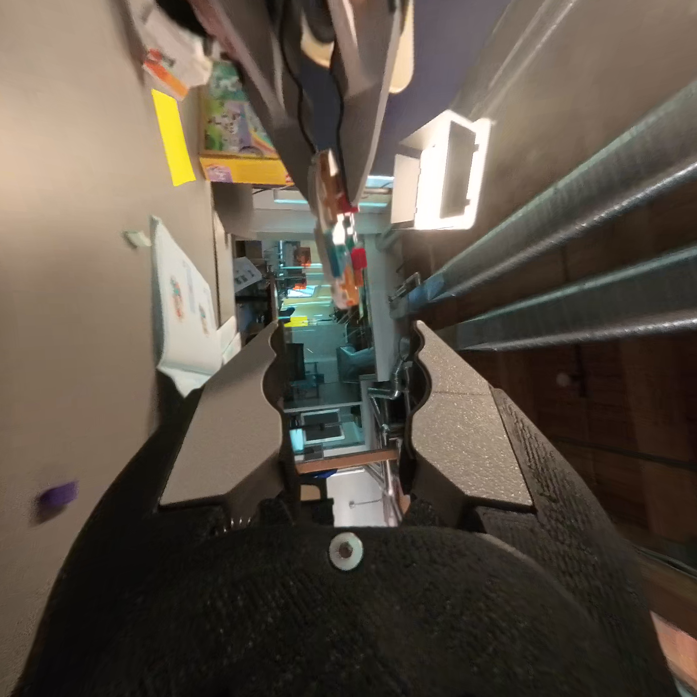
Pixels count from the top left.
Find the depth of the yellow sheet seen at [171, 139]. Measure in meters. Roughly is fine. 0.31 m.
Can you estimate how far the beige table seen at [75, 264] is from the surface at [178, 211], in meters? Roughly is fine. 0.20 m.
Can you measure the instruction booklet seen at [184, 301] to the purple brick seen at [58, 497], in meters? Roughly is fine. 0.21 m.
